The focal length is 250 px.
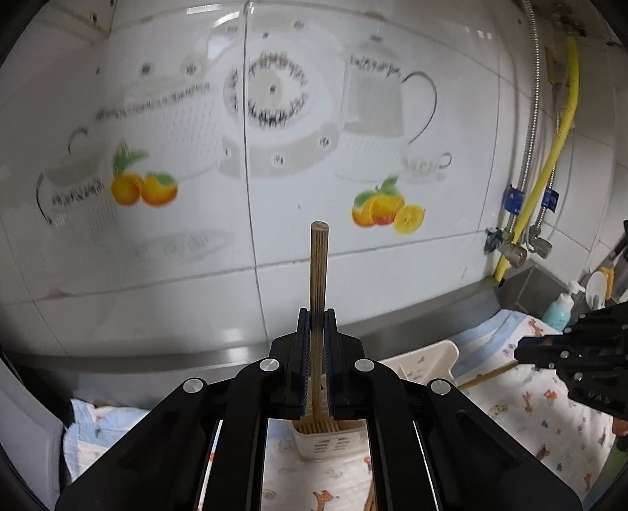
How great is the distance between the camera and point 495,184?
29.5 cm

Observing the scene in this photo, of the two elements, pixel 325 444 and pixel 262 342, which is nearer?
pixel 325 444

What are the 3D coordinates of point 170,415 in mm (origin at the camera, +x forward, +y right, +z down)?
(54, -43, 48)

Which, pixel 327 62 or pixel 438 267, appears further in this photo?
pixel 438 267

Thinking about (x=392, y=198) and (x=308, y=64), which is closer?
(x=308, y=64)

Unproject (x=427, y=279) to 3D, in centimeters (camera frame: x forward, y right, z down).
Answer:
(33.8, 16.8, 3.6)

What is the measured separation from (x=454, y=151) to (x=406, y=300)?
0.717ft

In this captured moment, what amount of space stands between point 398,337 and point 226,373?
24.7 cm

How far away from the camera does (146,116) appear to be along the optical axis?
140mm

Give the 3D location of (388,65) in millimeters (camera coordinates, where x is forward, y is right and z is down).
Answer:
(175, 69, -179)

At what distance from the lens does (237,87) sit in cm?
15.5

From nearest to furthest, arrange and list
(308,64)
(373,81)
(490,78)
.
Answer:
(308,64) < (373,81) < (490,78)

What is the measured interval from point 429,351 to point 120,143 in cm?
37.1

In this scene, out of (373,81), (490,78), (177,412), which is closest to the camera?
(177,412)

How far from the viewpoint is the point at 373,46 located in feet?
0.53

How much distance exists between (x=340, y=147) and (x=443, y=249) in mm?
216

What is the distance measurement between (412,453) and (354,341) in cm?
5.5

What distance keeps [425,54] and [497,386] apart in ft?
1.67

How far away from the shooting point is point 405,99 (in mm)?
197

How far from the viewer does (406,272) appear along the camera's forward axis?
315 mm

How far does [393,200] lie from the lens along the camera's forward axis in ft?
0.83

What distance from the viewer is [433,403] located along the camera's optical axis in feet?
0.19

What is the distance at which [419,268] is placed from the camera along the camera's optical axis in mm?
321
